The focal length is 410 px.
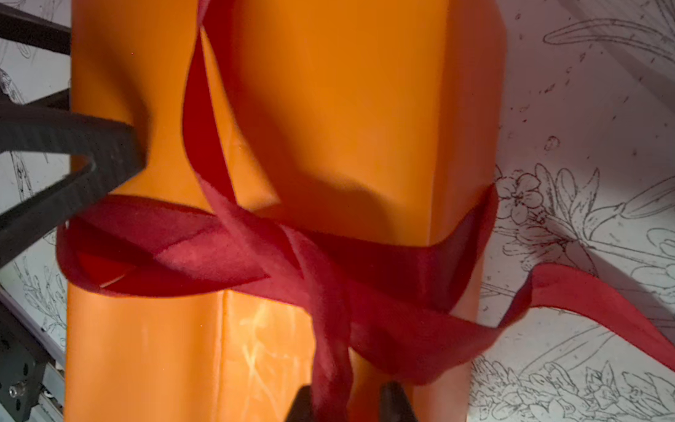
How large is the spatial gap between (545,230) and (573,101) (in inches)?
2.12

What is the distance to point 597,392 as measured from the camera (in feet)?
0.603

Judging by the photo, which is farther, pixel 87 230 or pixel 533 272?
pixel 533 272

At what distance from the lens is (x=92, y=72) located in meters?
0.144

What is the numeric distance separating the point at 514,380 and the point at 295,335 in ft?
0.438

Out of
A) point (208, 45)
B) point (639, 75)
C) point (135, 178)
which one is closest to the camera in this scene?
point (208, 45)

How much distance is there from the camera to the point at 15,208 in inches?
5.04

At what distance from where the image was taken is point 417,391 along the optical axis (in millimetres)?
107

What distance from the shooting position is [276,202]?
112mm

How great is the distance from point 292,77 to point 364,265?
0.048 meters

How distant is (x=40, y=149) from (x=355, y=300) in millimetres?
97

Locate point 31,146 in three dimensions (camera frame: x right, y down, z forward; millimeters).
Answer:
(-85, -17, 116)

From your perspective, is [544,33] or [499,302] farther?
[499,302]

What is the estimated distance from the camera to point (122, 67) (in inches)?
5.37

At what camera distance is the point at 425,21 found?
0.090 meters

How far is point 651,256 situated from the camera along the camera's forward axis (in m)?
0.168

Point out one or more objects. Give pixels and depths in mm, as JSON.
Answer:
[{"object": "red ribbon", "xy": [329, 271], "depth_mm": 96}]

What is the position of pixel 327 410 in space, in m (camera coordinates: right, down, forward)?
(-0.002, 0.037, 0.088)
